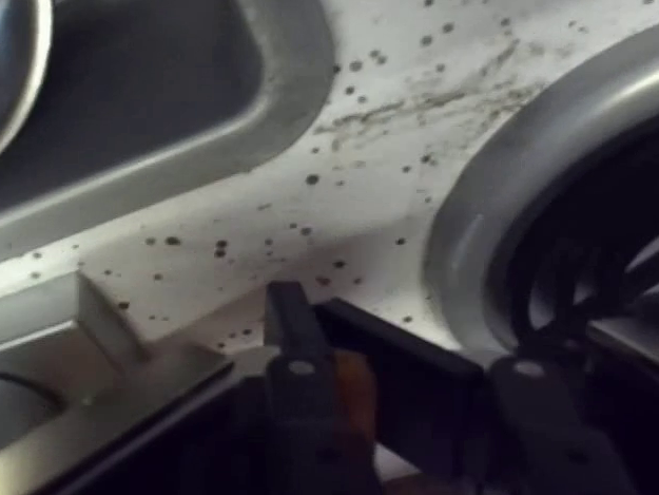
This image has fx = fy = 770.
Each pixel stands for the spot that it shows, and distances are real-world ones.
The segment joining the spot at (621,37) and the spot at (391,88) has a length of 5 cm.
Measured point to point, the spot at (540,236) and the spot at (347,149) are 5 cm apart.
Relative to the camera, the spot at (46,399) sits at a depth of 21 cm.
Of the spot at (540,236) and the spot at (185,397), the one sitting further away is the spot at (540,236).
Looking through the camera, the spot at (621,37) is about 19 cm away.
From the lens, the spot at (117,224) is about 20 cm away.
